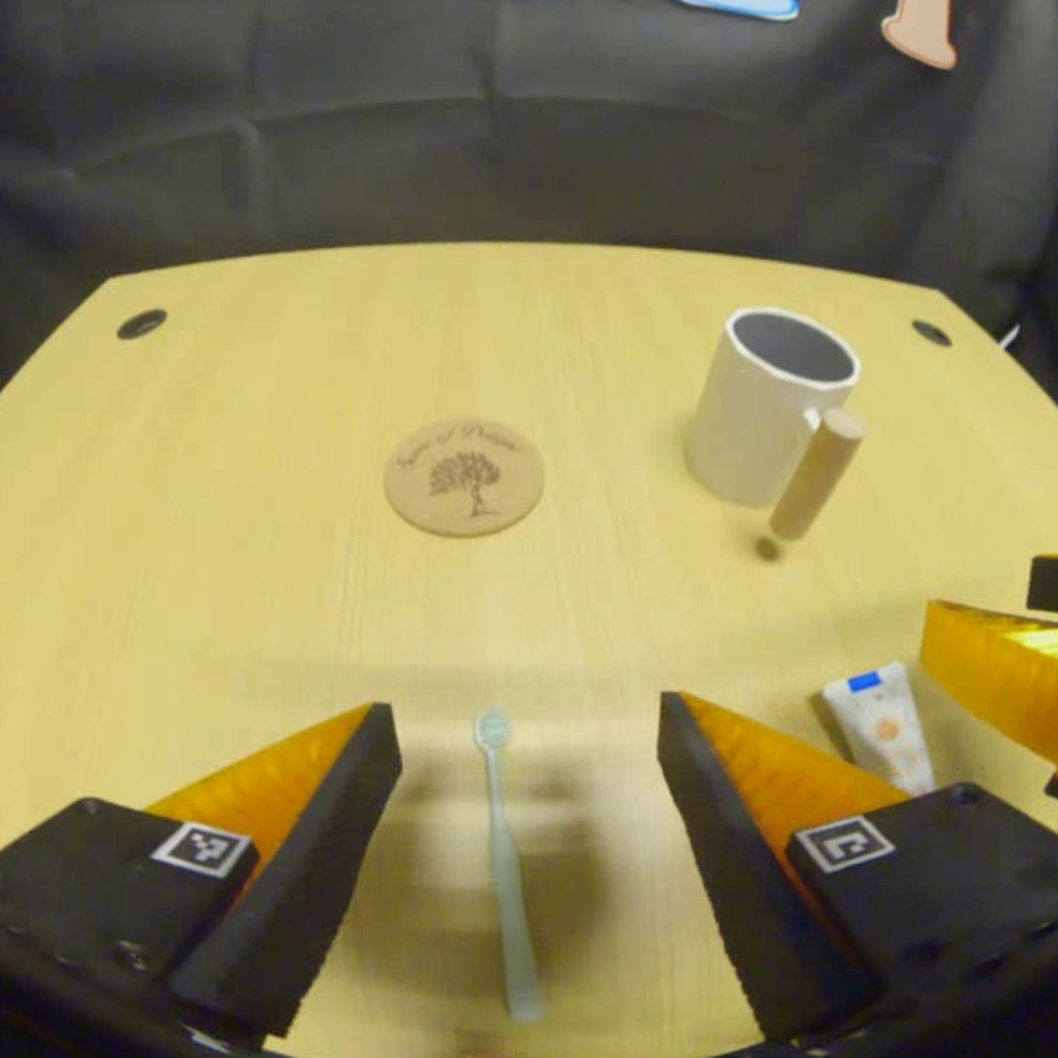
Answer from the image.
the round coaster at (463, 470) / the cup at (741, 432) distance: 0.166 m
grip width for the round coaster: 0.095 m
sensor-to-toothbrush distance: 0.222 m
the round coaster observed depth: 0.335 m
